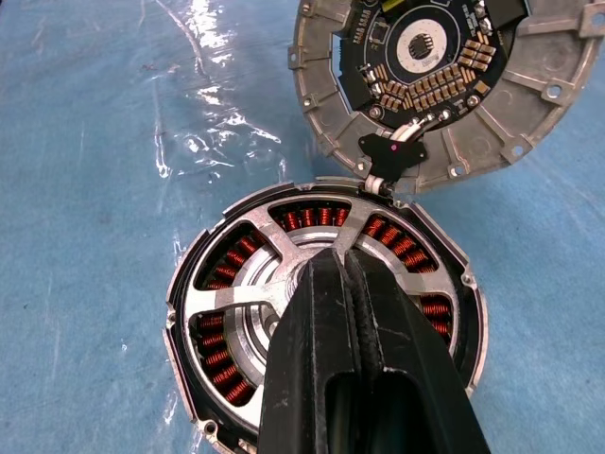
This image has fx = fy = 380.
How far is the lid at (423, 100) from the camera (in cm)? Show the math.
True size ~ 7.9 cm
Edges: (300, 100), (574, 100)
Size in pixels = 574 - 300 = 274 px
Distance = focal length * true size / size in pixels = 380 * 7.9 / 274 = 11.0 cm
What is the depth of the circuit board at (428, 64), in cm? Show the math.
True size ~ 4.9 cm
Edges: (340, 64), (505, 64)
Size in pixels = 505 - 340 = 165 px
Distance = focal length * true size / size in pixels = 380 * 4.9 / 165 = 11.3 cm
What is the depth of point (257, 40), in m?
0.238
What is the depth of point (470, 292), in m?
0.105
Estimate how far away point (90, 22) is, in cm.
26.8
